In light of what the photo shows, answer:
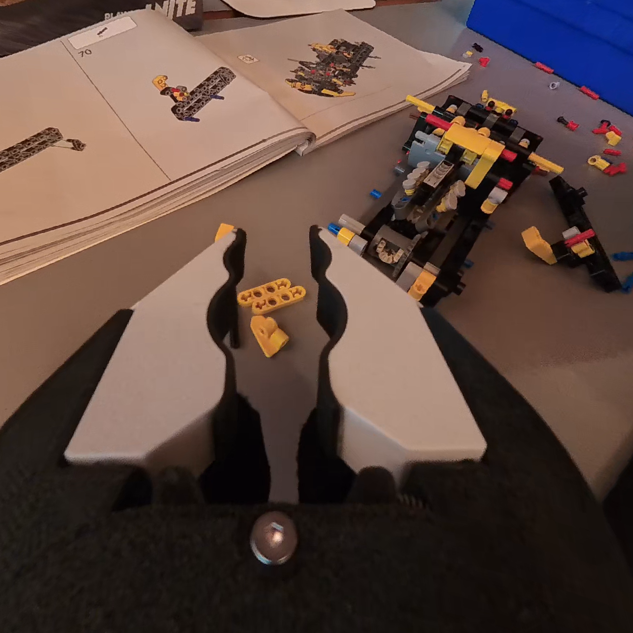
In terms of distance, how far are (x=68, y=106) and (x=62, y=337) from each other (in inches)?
7.25

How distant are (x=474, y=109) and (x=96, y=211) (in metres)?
0.309

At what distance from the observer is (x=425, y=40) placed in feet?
1.515

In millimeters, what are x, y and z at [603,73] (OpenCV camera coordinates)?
(331, -287, 449)

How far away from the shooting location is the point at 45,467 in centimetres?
6.1

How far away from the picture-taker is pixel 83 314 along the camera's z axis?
0.179 metres

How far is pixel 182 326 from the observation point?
0.087 metres

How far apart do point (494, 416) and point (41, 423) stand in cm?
8.0

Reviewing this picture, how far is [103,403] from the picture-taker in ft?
0.231

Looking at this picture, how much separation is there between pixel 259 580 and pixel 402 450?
30 millimetres

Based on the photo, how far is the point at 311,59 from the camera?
1.202 ft

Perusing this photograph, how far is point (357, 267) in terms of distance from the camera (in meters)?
0.110

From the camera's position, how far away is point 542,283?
0.265 meters

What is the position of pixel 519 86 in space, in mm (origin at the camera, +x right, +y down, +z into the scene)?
(232, -269, 438)

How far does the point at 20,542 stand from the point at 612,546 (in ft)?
0.265

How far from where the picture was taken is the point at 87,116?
0.797 feet

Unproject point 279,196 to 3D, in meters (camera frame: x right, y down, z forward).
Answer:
(-0.026, -0.083, 0.254)
